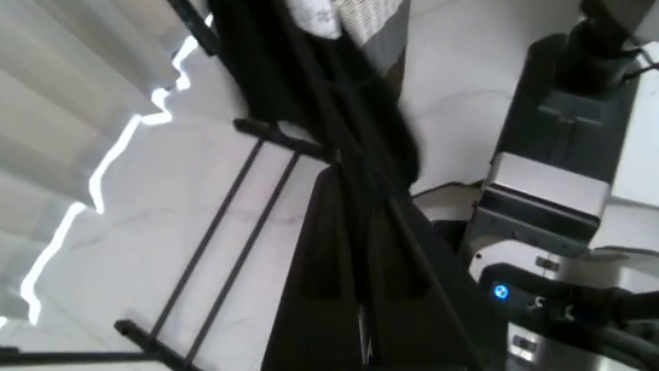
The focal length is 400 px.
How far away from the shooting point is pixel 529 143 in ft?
1.75

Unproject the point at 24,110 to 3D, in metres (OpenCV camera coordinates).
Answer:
(-0.895, -0.221, 1.104)

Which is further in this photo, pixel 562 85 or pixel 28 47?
pixel 28 47

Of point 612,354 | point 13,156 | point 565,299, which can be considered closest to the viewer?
point 612,354

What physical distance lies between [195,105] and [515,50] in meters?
1.08

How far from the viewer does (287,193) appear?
1.18 meters

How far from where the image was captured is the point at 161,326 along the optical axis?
3.625ft

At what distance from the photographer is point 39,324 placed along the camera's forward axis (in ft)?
3.94

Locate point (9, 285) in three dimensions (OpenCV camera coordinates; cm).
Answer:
(-104.1, 32.7, 121.9)

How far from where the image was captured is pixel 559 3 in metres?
1.21

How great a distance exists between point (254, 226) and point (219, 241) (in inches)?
4.68

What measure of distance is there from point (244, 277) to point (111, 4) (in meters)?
0.92

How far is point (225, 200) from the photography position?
48.21 inches

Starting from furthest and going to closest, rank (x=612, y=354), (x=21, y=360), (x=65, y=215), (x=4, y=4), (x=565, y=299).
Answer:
(x=65, y=215) → (x=4, y=4) → (x=21, y=360) → (x=565, y=299) → (x=612, y=354)

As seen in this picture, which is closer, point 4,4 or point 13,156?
point 4,4

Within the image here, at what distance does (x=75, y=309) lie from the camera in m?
1.20

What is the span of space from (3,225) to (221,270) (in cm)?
70.8

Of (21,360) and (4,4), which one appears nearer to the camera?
(21,360)

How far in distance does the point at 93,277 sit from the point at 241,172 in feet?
1.93

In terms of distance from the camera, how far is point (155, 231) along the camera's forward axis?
124.5 centimetres

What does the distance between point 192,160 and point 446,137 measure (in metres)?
0.82

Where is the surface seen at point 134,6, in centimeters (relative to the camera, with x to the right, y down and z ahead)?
(-64.2, -59.1, 125.8)

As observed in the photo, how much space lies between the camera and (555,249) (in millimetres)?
504
